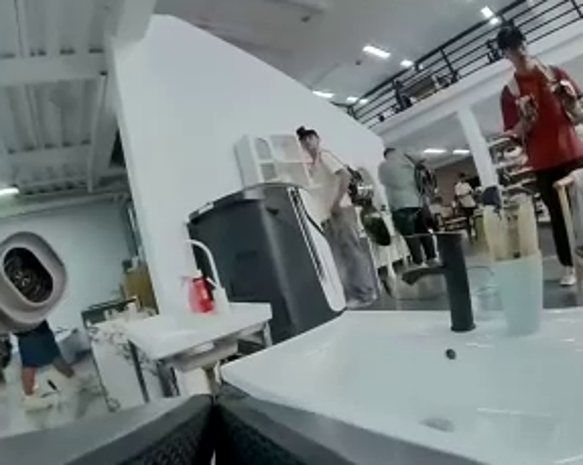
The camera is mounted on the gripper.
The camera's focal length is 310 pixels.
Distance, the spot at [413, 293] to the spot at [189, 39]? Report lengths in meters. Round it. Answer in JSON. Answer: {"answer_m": 3.4}
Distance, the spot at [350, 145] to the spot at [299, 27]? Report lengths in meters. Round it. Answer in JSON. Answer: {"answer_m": 3.9}
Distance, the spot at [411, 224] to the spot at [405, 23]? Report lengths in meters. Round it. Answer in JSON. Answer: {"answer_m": 5.6}
